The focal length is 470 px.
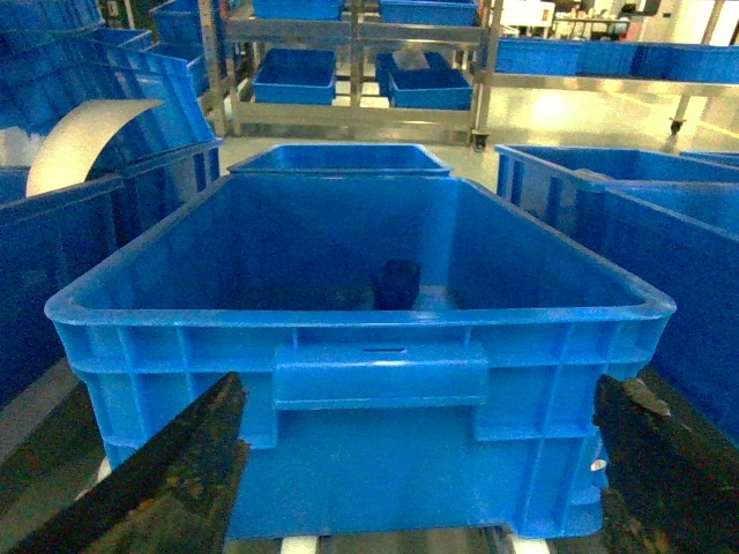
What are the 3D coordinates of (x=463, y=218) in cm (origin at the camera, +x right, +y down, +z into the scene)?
(10.4, -9.0, 58.9)

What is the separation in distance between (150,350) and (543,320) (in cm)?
18.7

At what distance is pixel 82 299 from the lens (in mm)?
232

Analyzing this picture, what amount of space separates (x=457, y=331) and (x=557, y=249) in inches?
6.88

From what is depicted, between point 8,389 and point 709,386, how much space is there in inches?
23.82

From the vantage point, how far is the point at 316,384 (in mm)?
218

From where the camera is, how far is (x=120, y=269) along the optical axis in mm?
275

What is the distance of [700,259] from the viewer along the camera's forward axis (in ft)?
1.36

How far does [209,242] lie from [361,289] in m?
0.23

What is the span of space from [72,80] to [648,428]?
732mm

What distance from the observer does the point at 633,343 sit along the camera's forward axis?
0.798 ft

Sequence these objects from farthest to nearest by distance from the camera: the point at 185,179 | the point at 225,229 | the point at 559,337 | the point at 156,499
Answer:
1. the point at 185,179
2. the point at 225,229
3. the point at 559,337
4. the point at 156,499

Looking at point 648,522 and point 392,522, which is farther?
point 392,522

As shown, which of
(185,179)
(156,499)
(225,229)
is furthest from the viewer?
(185,179)

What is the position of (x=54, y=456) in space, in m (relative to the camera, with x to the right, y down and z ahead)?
(-0.254, 0.130, 0.361)

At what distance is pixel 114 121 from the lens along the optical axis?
542mm

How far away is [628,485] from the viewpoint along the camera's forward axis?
0.09m

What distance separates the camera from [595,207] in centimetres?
60.4

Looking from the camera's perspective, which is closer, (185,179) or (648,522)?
(648,522)

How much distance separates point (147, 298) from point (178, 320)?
0.392 ft

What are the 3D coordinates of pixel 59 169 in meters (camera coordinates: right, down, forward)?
(-0.363, -0.137, 0.523)

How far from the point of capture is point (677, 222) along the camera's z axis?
44.3cm

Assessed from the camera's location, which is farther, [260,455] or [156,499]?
[260,455]
